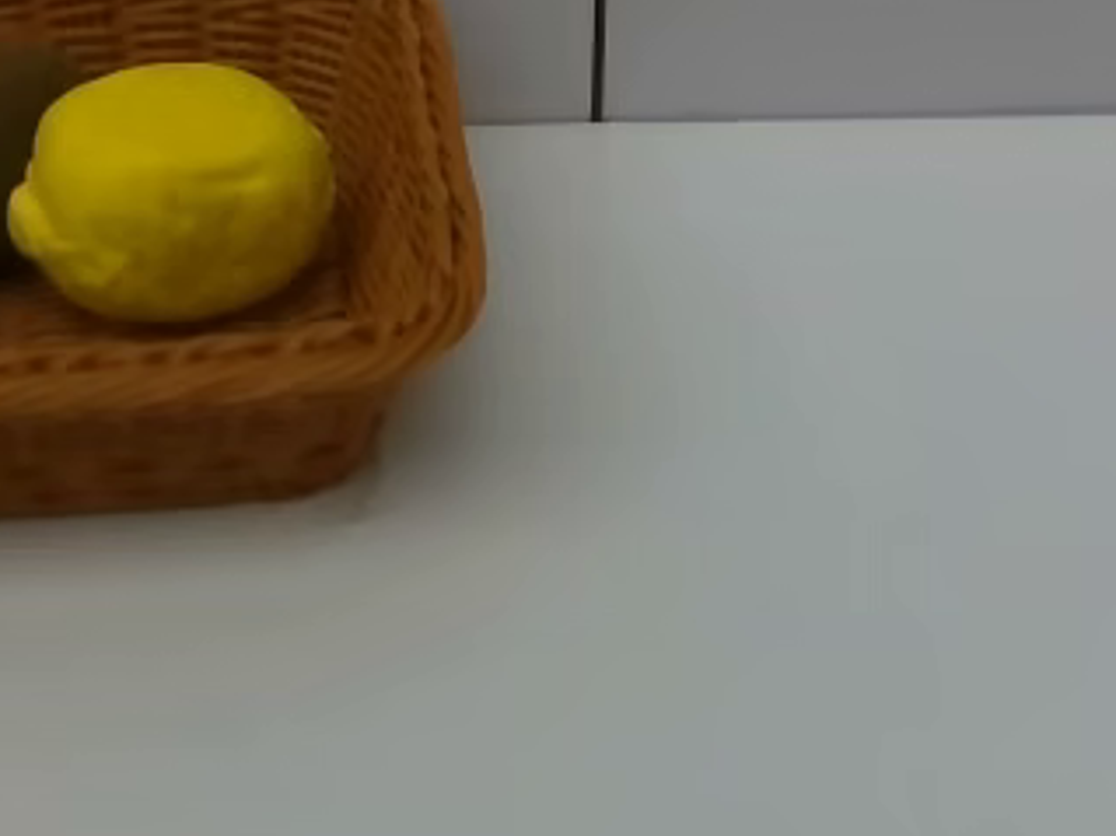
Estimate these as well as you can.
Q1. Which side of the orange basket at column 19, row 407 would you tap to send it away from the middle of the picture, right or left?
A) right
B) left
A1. A

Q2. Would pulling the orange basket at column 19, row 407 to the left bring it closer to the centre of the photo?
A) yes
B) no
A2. B

